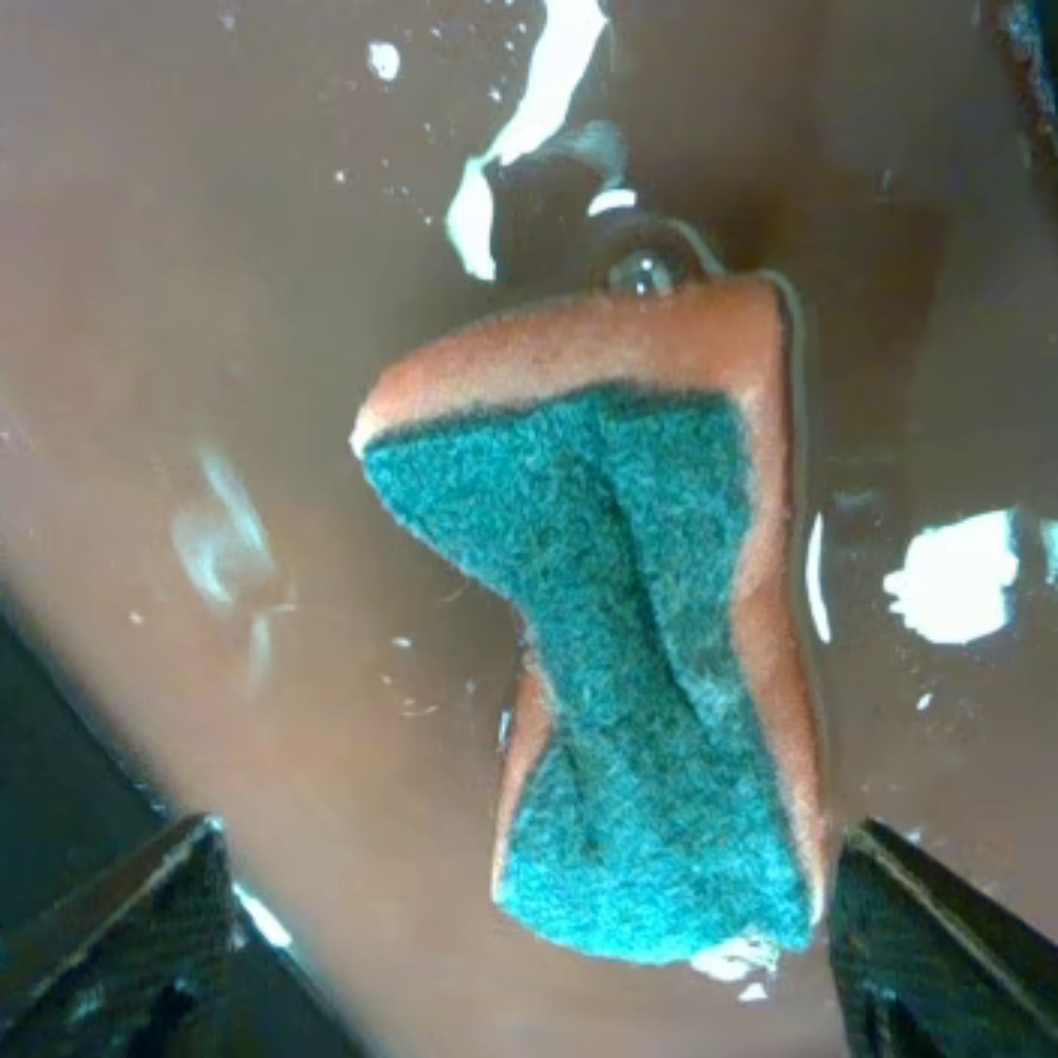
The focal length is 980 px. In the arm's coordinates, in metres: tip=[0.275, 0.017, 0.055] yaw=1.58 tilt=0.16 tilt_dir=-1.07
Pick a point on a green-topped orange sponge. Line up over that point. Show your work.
Green-topped orange sponge: at (623, 653)
Where the gripper would land: (553, 717)
Error right in the picture ≈ 0.008 m
Error up in the picture ≈ 0.010 m
Picture right, in the arm's axes = (cos(yaw), sin(yaw)) = (cos(1.58), sin(1.58)) = (-0.009, 1.000)
Picture up, in the arm's axes = (-sin(yaw), cos(yaw)) = (-1.000, -0.009)
Move = error right × picture right + error up × picture up = 0.008 × (-0.009, 1.000) + 0.010 × (-1.000, -0.009) = (-0.010, 0.008) m
Target = tip + move = (0.275, 0.017) + (-0.010, 0.008) = (0.265, 0.025) m
Length of the move = √((-0.010)² + 0.008²) = 0.013 m
Already lined up (within 0.02 m)? 0.013 < 0.02, so yes
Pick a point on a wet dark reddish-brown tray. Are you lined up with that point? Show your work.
Wet dark reddish-brown tray: at (175, 335)
Where the gripper would land: (553, 717)
Error right in the picture ≈ -0.061 m
Error up in the picture ≈ 0.031 m
Picture right, in the arm's axes = (cos(yaw), sin(yaw)) = (cos(1.58), sin(1.58)) = (-0.009, 1.000)
Picture up, in the arm's axes = (-sin(yaw), cos(yaw)) = (-1.000, -0.009)
Move = error right × picture right + error up × picture up = -0.061 × (-0.009, 1.000) + 0.031 × (-1.000, -0.009) = (-0.030, -0.061) m
Target = tip + move = (0.275, 0.017) + (-0.030, -0.061) = (0.245, -0.044) m
Length of the move = √((-0.030)² + (-0.061)²) = 0.068 m
Lined up (within 0.02 m)? 0.068 ≥ 0.02, so no
